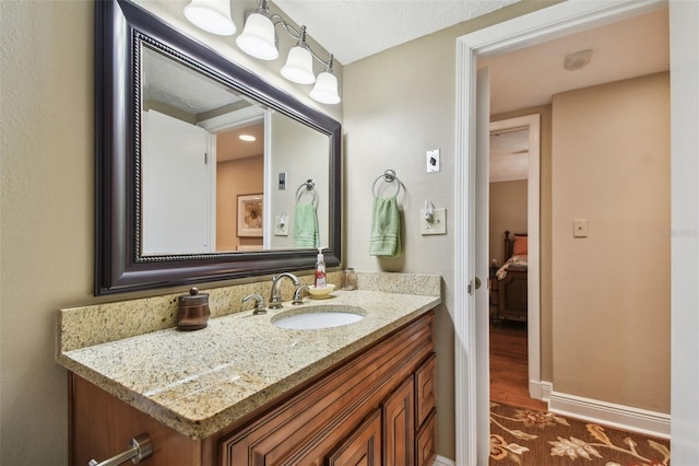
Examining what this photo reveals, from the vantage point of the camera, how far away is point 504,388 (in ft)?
7.74

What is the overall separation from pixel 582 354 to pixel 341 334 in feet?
6.53

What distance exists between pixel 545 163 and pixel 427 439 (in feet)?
6.39

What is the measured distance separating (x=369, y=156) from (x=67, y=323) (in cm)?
140

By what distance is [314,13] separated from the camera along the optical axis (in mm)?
1397

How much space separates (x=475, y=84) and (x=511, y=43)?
0.20 m

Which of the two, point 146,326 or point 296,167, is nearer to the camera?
point 146,326

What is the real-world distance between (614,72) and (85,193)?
2.63m

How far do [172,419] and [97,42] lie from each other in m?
0.93

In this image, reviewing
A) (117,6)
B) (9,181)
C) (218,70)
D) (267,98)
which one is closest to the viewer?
(9,181)

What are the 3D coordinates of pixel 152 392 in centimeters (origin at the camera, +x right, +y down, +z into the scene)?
(-34, 27, 54)

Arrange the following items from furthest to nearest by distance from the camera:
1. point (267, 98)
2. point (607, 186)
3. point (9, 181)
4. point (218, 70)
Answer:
point (607, 186) > point (267, 98) > point (218, 70) > point (9, 181)

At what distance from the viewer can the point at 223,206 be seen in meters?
1.17

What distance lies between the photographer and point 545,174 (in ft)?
7.28

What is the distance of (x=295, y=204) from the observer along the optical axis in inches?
59.8

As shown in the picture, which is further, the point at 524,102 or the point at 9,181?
the point at 524,102

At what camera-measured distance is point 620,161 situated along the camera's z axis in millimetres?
1941

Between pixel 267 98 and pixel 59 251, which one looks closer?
pixel 59 251

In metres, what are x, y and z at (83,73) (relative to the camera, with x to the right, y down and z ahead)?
(-0.68, -0.41, 0.80)

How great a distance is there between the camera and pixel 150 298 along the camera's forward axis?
905mm

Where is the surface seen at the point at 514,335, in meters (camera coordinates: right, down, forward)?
(1.97, 1.22, 3.72)

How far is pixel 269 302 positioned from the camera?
1.27 metres

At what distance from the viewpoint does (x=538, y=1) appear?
1299mm
